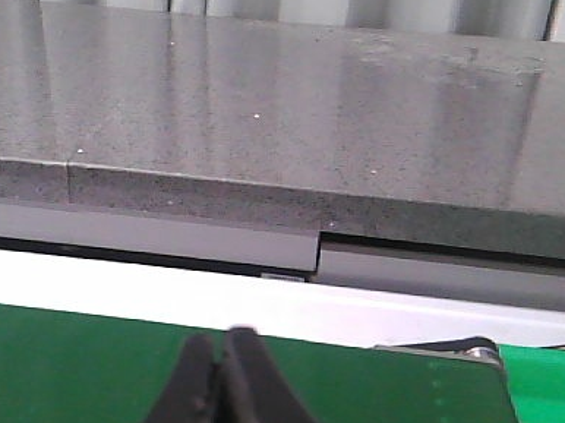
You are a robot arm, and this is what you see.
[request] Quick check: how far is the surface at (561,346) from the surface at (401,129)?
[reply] That's roughly 260 millimetres.
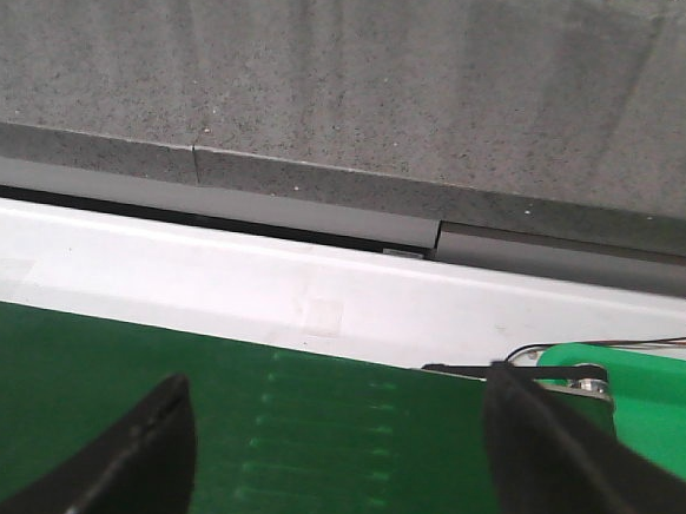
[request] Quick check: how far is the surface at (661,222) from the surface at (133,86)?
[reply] That's roughly 477 millimetres.
